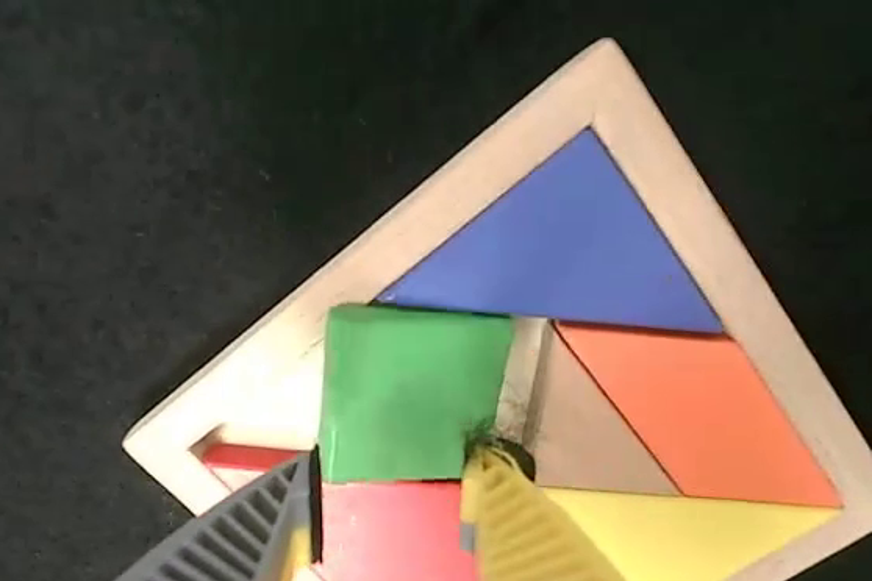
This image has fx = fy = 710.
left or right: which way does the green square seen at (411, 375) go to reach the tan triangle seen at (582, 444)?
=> Right.
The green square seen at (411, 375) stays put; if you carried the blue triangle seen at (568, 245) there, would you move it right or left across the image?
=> Left.
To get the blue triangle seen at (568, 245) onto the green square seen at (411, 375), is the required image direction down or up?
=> Down.
